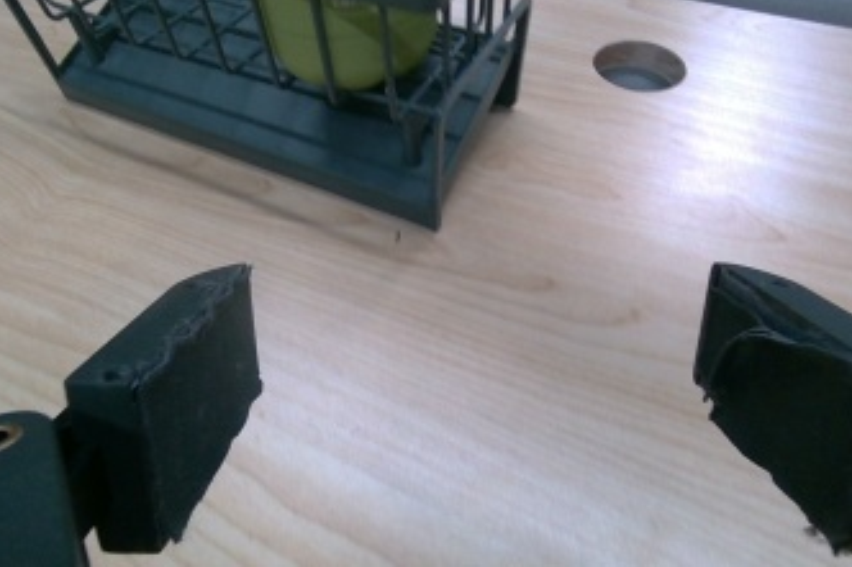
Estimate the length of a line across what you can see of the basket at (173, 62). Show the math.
Physical size ≈ 24.2 cm
Opposite edges: (62, 89), (517, 89)
Apparent size = 517 - 62 = 455 px
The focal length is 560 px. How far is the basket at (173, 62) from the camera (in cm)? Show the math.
Depth = focal length * physical size / apparent size = 560 * 24.2 / 455 = 29.8 cm
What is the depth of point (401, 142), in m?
0.243
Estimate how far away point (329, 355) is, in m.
0.203
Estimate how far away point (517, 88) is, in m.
0.276
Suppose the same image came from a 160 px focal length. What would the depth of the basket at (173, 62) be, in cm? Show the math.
Depth = focal length * physical size / apparent size = 160 * 24.2 / 455 = 8.5 cm
